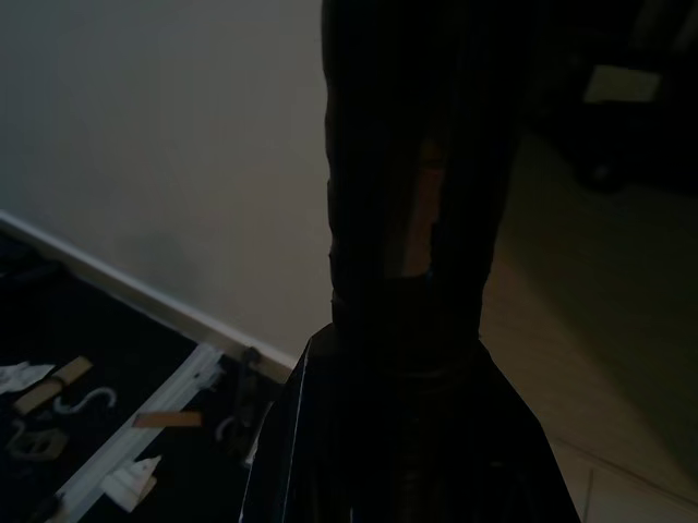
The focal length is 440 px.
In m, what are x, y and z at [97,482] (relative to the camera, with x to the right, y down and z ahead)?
(-0.413, 0.370, 0.730)

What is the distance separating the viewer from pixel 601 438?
0.80 m

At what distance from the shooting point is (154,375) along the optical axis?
0.87 m

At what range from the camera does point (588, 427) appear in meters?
0.81

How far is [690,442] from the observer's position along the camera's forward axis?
805mm

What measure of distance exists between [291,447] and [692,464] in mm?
1008

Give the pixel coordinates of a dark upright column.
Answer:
[414,262]

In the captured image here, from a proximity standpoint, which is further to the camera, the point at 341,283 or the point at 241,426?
the point at 241,426

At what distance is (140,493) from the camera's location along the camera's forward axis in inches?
28.16

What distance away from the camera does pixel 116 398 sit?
0.83 meters

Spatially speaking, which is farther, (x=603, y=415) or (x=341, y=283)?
(x=603, y=415)

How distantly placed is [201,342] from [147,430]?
19.5cm

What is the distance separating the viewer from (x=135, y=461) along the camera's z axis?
754 mm

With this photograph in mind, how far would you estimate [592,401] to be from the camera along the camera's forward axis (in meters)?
0.85

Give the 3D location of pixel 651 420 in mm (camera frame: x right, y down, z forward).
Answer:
(576, 304, 828)

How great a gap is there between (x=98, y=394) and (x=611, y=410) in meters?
0.98

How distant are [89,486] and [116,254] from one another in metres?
0.42
